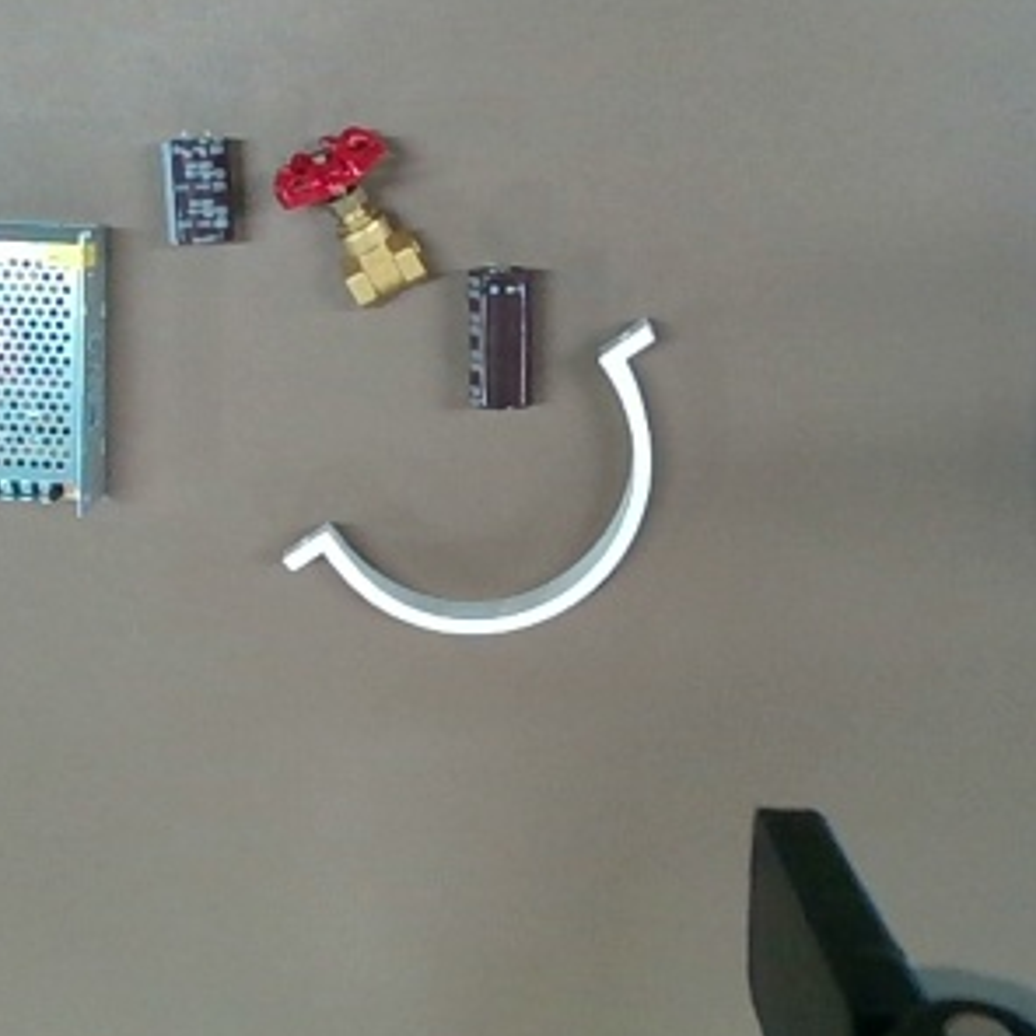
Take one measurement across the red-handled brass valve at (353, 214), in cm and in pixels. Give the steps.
True size ≈ 7.2 cm
Opposite edges: (318, 148), (396, 293)
Size in pixels = √((396 - 318)² + (293 - 148)²) = 165 px
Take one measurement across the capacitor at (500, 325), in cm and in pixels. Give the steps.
True size ≈ 6.1 cm
Opposite edges: (500, 267), (500, 407)
Size in pixels = 407 - 267 = 140 px
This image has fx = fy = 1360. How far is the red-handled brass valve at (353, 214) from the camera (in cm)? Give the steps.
Distance = focal length · true size / size in pixels = 1360 · 7.2 / 165 = 59.3 cm
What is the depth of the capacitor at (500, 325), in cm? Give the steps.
Distance = focal length · true size / size in pixels = 1360 · 6.1 / 140 = 59.3 cm
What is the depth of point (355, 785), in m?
0.667
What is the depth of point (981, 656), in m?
0.635
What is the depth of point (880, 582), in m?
0.632
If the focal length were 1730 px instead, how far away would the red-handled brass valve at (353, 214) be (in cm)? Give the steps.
Distance = focal length · true size / size in pixels = 1730 · 7.2 / 165 = 75.5 cm
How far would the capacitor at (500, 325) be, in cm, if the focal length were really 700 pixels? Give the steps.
Distance = focal length · true size / size in pixels = 700 · 6.1 / 140 = 30.5 cm
